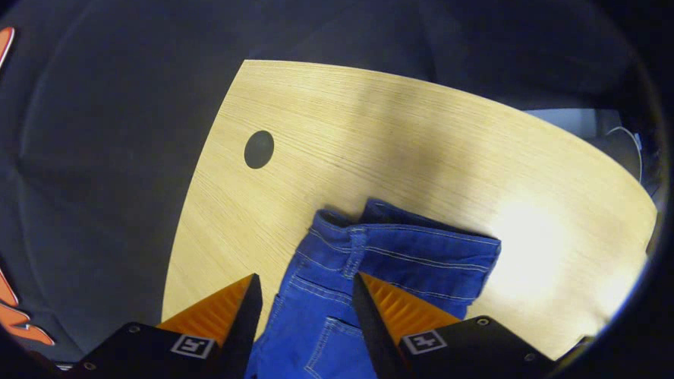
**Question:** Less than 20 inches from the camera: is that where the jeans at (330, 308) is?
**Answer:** Yes

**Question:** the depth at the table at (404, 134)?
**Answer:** 8.9 inches or so.

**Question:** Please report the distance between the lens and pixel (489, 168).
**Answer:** Pixel (489, 168) sits about 7.4 inches away.

